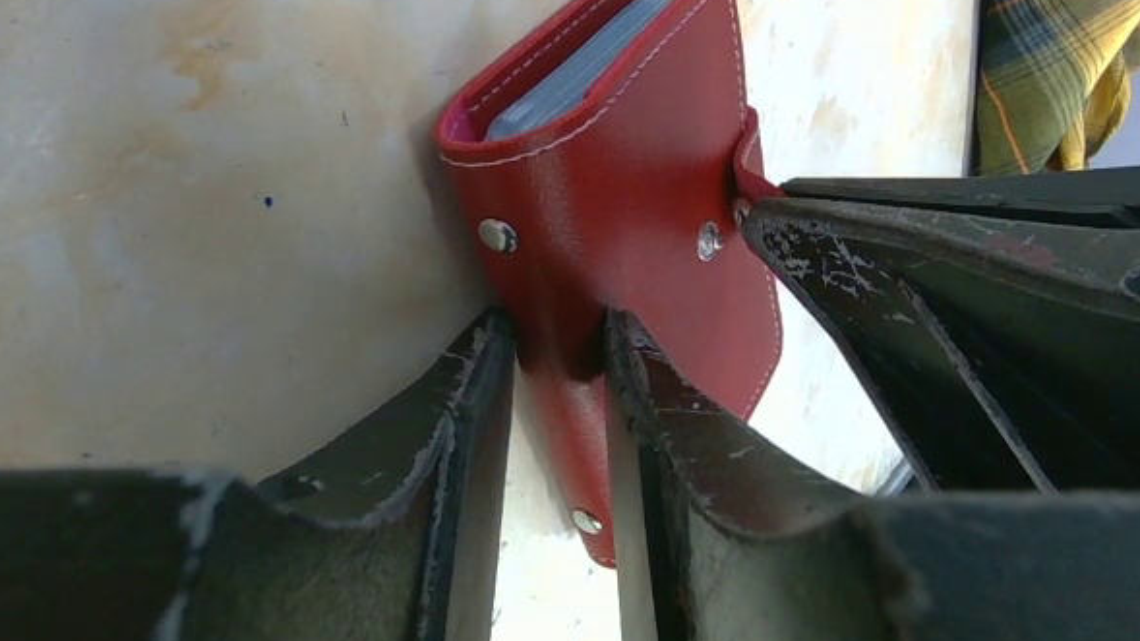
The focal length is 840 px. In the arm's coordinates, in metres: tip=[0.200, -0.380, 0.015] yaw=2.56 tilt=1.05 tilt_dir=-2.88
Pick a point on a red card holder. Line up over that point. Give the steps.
Red card holder: at (589, 194)
Spot straight below the gripper: (549, 327)
Offset right in the picture: about -0.003 m
Offset up in the picture: about 0.024 m
Picture right, in the arm's axes = (cos(yaw), sin(yaw)) = (cos(2.56), sin(2.56)) = (-0.836, 0.549)
Picture up, in the arm's axes = (-sin(yaw), cos(yaw)) = (-0.549, -0.836)
Move = offset right * picture right + offset up * picture up = -0.003 * (-0.836, 0.549) + 0.024 * (-0.549, -0.836) = (-0.011, -0.022) m
Target = tip + move = (0.200, -0.380) + (-0.011, -0.022) = (0.189, -0.402) m
Length of the move = sqrt((-0.011)^2 + (-0.022)^2) = 0.025 m
Lined up before the move (within 0.02 m)? 0.025 >= 0.02, so no
